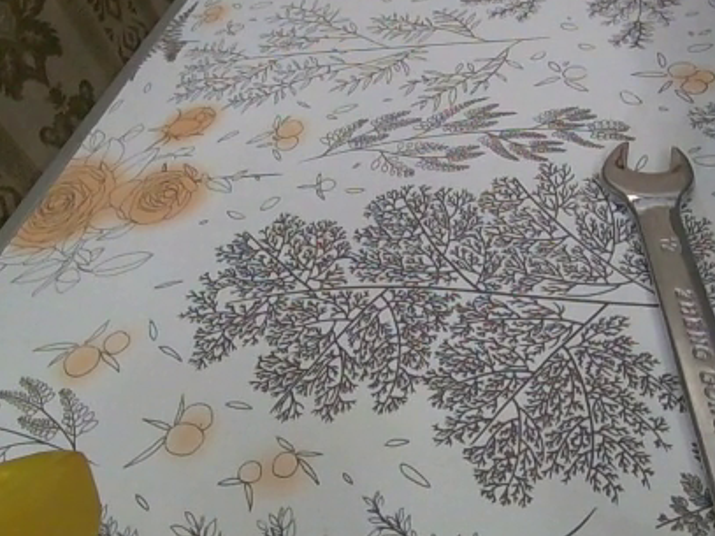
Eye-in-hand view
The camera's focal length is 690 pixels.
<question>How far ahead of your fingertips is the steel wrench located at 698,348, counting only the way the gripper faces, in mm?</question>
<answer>69 millimetres</answer>
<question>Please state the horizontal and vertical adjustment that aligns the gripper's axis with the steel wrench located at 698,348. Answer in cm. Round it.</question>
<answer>7 centimetres right, 3 centimetres down</answer>
